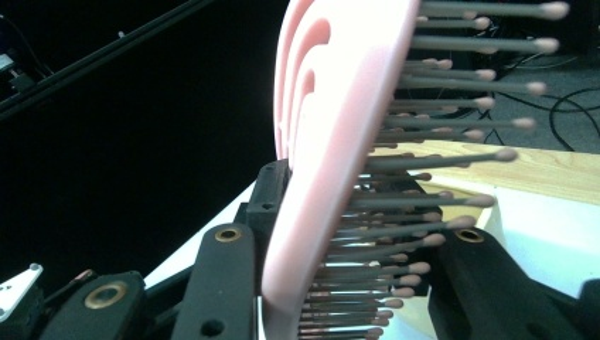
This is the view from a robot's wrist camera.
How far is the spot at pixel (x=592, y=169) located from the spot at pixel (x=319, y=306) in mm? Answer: About 400 mm
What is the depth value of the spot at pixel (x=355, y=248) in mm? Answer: About 69 mm
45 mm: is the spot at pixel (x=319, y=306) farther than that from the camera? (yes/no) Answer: Yes
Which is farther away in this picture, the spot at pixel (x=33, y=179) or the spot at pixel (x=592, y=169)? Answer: The spot at pixel (x=33, y=179)
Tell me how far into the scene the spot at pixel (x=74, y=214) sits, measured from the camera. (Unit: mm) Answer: About 978 mm
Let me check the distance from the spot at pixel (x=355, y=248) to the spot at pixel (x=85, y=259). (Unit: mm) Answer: About 1231 mm
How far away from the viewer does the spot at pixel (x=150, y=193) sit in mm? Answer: About 1104 mm
